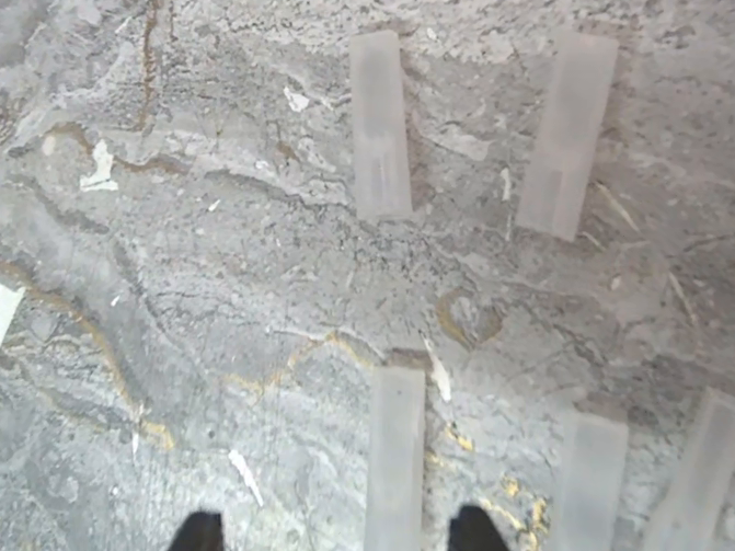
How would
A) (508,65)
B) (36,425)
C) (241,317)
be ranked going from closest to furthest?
(508,65) → (241,317) → (36,425)

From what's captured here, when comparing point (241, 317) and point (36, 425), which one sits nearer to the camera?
point (241, 317)

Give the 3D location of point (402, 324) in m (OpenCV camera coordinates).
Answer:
(0.008, 0.009, 0.179)

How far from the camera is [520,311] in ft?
0.557

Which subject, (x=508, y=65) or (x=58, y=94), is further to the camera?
(x=58, y=94)

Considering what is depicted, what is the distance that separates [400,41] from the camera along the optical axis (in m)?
0.173

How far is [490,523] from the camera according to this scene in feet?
0.313

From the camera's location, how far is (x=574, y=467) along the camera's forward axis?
169mm

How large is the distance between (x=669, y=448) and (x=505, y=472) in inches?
1.37

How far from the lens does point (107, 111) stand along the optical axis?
200 millimetres

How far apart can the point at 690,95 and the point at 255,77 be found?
0.104 metres

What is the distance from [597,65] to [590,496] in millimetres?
86

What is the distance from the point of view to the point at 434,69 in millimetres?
171

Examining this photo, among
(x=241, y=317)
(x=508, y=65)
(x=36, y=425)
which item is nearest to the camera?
(x=508, y=65)

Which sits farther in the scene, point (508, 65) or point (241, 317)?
point (241, 317)

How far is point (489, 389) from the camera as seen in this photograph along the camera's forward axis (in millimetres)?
173

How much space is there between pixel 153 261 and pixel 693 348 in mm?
133

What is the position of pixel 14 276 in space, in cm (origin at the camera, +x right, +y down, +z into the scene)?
(-10.3, -0.1, 21.4)

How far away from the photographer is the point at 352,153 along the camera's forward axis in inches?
7.05

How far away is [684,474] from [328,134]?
0.342 feet

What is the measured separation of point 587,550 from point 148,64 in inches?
6.06

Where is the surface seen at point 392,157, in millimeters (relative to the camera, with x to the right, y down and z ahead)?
(5, -27, 169)

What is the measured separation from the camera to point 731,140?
0.503 ft
